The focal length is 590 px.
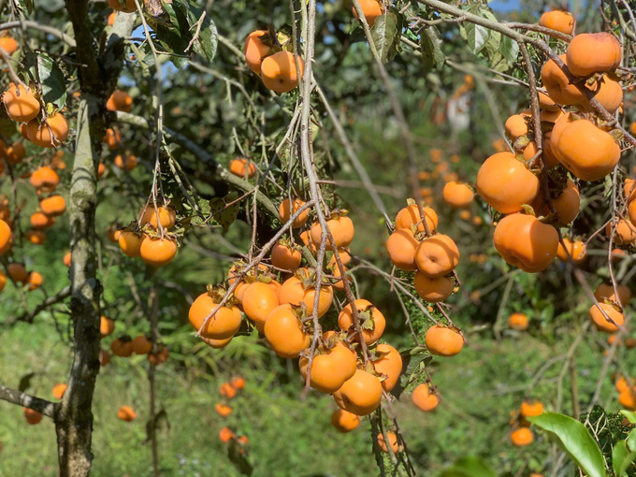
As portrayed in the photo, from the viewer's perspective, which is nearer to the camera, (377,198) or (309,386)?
(377,198)

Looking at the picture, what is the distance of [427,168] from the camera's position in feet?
20.7

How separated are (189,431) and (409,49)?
313 cm

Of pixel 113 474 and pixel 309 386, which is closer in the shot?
pixel 309 386

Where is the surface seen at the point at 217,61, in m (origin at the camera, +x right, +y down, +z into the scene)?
(-0.47, -0.82, 2.71)

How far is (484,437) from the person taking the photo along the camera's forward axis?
12.5ft

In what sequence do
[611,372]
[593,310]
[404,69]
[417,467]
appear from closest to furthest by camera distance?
[593,310], [404,69], [417,467], [611,372]

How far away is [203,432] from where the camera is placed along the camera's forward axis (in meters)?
3.87

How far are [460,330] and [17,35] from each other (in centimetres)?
125

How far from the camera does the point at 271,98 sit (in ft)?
6.17

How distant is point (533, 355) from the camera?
451 centimetres

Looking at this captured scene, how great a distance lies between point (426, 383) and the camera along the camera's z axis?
60.7 inches

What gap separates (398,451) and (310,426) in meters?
2.87

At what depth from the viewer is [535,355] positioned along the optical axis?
4.51 m

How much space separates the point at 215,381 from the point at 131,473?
125 centimetres

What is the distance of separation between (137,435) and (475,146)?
15.9 feet

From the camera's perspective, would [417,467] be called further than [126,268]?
Yes

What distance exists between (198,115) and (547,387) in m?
2.57

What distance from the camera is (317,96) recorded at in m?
1.72

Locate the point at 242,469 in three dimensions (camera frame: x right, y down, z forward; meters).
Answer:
(-0.30, 0.93, 2.37)

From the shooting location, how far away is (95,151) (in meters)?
1.57

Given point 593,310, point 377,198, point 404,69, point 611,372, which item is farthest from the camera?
point 611,372

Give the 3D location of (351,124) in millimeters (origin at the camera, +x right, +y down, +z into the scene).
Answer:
(216, -740, 3814)
